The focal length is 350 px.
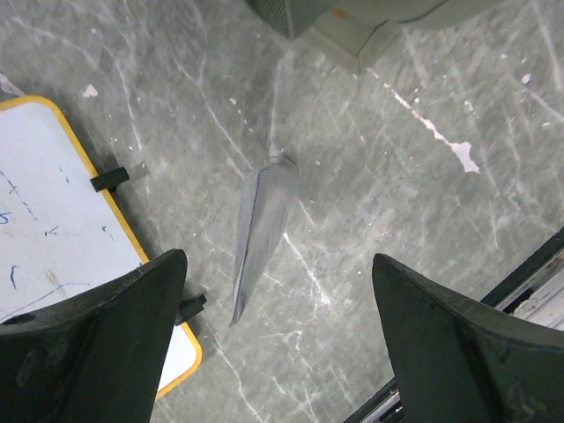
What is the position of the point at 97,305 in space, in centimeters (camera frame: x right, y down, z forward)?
(-4.6, 2.3, 8.6)

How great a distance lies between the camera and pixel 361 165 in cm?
32.9

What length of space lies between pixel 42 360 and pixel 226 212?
28.3 cm

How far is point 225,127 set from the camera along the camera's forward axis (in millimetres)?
326

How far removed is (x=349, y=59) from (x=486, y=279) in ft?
0.851

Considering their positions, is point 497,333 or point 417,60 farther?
point 417,60

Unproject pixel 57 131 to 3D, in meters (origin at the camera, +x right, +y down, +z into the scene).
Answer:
(-0.198, -0.073, 0.302)

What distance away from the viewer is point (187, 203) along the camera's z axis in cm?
34.5

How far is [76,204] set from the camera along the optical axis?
30.7 centimetres

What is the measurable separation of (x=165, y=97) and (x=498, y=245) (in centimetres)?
35.6

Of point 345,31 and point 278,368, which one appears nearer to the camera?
point 345,31

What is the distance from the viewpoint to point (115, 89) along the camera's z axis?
1.053 feet

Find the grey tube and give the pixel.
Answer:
(262, 216)

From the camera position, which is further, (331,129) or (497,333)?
(331,129)

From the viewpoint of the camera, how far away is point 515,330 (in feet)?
0.246

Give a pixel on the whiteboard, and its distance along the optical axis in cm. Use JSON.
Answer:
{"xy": [53, 239], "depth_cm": 29.8}

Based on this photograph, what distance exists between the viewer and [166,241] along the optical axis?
35.6 centimetres

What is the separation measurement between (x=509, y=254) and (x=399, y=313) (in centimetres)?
29.3

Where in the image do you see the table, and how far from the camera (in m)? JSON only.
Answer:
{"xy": [423, 203], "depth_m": 0.336}

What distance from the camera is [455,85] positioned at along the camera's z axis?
1.012ft
